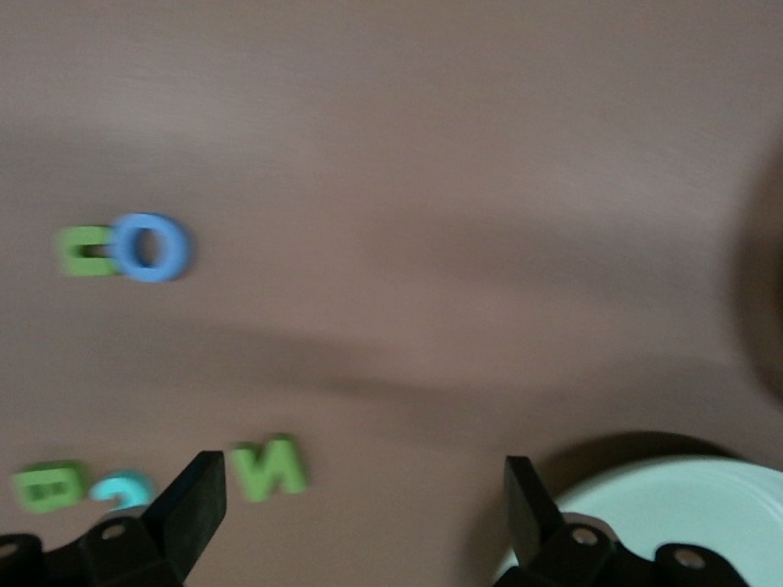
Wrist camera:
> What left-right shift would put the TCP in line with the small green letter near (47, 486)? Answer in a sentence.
Centering the tool tip on the small green letter near (47, 486) calls for a sideways translation of 6.6 inches left.
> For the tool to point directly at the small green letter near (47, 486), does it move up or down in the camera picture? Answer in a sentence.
For the jaws to point directly at the small green letter near (47, 486), the camera frame direction is down.
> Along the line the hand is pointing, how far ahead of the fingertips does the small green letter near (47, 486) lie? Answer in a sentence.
The small green letter near (47, 486) lies ahead of the gripper tips, along the gripper axis, by 2.9 inches.
